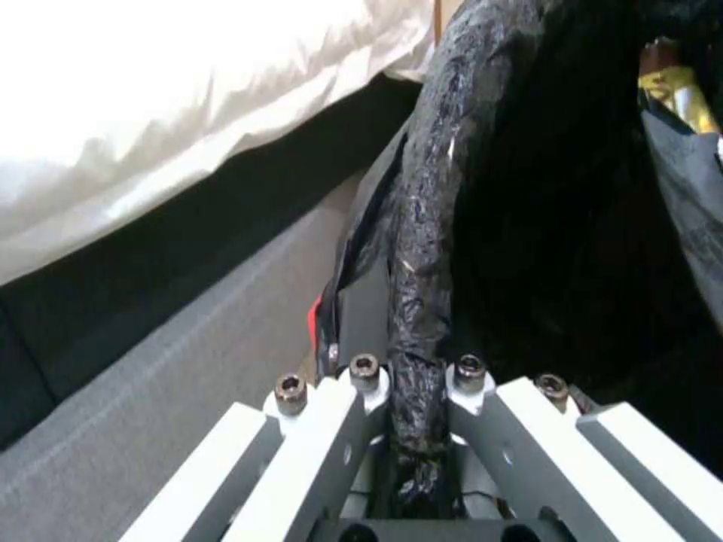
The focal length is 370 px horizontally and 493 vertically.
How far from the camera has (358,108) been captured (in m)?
0.614

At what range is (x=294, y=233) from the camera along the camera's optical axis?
56.5cm

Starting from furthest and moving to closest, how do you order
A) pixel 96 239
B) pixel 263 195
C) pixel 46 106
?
pixel 263 195
pixel 96 239
pixel 46 106

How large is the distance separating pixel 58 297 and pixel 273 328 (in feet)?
0.856

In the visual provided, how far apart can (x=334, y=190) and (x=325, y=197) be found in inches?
0.75

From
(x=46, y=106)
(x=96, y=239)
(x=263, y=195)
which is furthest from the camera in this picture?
(x=263, y=195)

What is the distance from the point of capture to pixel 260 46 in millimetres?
381

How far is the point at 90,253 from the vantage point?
329 millimetres

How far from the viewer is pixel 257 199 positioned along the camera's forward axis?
0.484 metres

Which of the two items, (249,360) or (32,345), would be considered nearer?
(32,345)

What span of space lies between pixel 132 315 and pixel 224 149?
159mm

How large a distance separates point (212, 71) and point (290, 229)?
0.780ft

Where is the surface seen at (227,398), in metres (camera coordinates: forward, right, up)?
(0.470, -0.174, -0.120)

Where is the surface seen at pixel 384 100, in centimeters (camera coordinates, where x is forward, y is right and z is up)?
(67.0, 3.8, 23.7)

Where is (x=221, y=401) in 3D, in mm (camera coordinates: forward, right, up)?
(463, -179, -121)

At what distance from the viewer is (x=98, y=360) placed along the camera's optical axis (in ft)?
1.175

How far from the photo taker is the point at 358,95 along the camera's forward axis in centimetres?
60.0

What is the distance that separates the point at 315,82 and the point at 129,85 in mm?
228

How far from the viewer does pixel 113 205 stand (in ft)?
0.990

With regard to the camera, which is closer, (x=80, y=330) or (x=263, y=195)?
(x=80, y=330)

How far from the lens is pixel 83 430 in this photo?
0.338 meters

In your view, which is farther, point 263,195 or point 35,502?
point 263,195

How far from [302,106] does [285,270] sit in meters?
0.185
